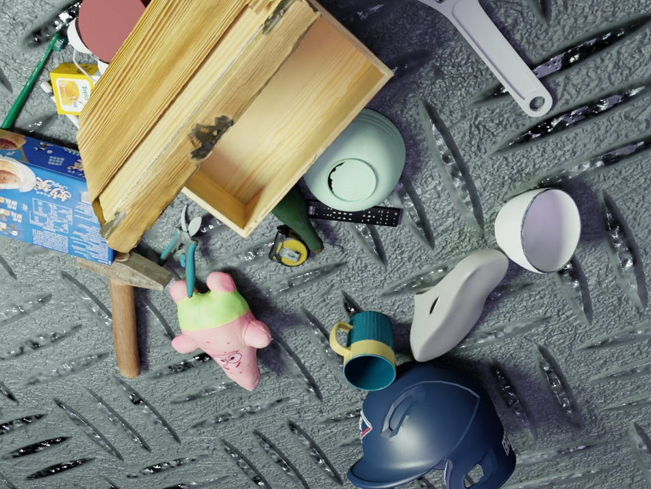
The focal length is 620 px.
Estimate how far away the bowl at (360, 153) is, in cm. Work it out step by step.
Edges: (394, 124), (322, 203)
Physical span ≈ 14.6 cm
Apparent span = √((394 − 322)² + (203 − 124)²) = 107 px
Depth = focal length × physical span ÷ apparent span = 620 × 14.6 ÷ 107 = 84.6 cm
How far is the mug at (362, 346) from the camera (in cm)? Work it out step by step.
Edges: (366, 310), (366, 391)
Physical span ≈ 13.2 cm
Apparent span = 391 − 310 = 81 px
Depth = focal length × physical span ÷ apparent span = 620 × 13.2 ÷ 81 = 101.0 cm
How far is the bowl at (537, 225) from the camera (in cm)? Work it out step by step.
Edges: (494, 230), (581, 230)
Physical span ≈ 12.0 cm
Apparent span = 581 − 494 = 87 px
Depth = focal length × physical span ÷ apparent span = 620 × 12.0 ÷ 87 = 85.5 cm
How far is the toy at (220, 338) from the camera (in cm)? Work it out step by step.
Edges: (228, 273), (228, 376)
Physical span ≈ 17.3 cm
Apparent span = 376 − 273 = 103 px
Depth = focal length × physical span ÷ apparent span = 620 × 17.3 ÷ 103 = 104.1 cm
